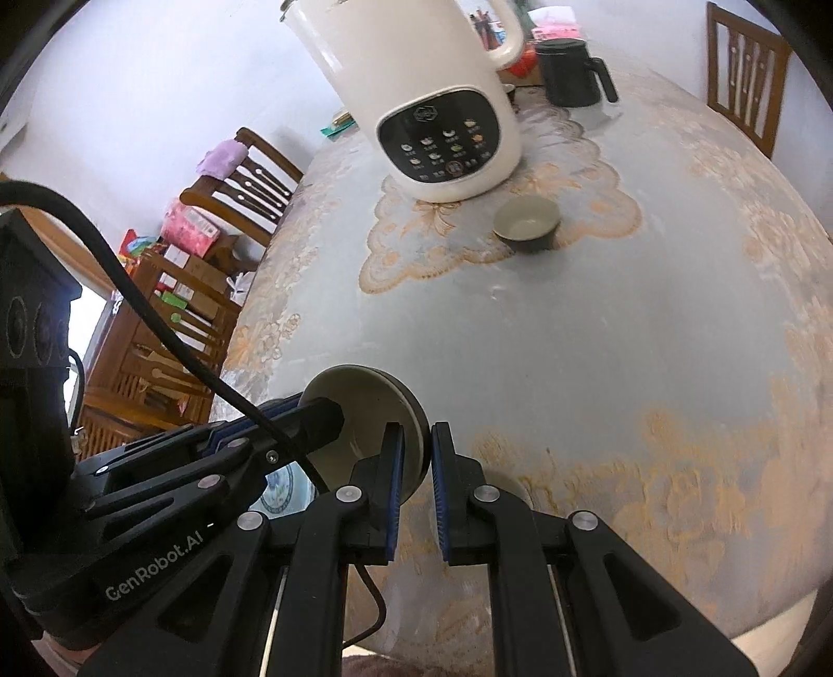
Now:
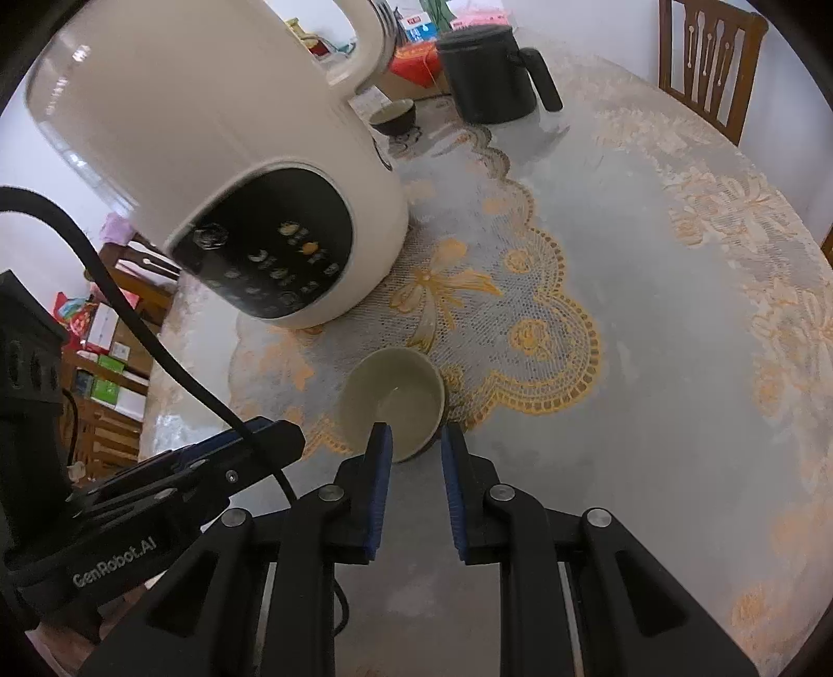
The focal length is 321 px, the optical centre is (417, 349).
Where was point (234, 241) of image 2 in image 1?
[438, 120]
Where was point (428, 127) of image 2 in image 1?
[524, 106]
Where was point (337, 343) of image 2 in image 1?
[473, 211]
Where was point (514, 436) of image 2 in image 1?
[596, 249]
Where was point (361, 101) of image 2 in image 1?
hidden
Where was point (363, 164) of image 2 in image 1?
[506, 105]
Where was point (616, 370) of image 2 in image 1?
[652, 224]
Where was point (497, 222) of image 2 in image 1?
[578, 157]
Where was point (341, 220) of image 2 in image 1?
[495, 128]
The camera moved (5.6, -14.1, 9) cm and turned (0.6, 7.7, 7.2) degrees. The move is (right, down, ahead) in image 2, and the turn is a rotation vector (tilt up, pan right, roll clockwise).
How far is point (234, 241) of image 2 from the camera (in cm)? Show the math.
In image 1: (438, 120)
Lens distortion: too large to triangulate
Depth: about 13.7 cm
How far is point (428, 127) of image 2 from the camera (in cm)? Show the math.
In image 1: (524, 106)
Lens distortion: too large to triangulate
Depth: about 31.0 cm
